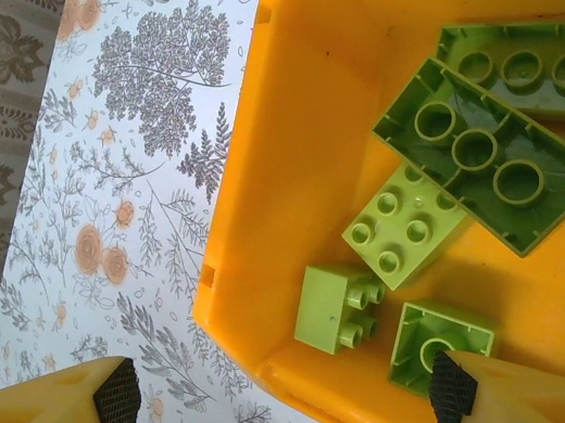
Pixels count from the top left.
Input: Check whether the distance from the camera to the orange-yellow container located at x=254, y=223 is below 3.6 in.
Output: nope
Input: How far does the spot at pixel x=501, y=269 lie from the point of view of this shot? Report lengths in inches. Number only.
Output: 6.3
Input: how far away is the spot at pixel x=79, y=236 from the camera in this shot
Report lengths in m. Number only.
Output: 0.347
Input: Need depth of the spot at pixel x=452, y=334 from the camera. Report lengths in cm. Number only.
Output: 14.9
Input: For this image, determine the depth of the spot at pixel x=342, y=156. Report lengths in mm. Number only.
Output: 182
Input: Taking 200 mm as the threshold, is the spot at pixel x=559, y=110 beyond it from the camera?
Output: nope
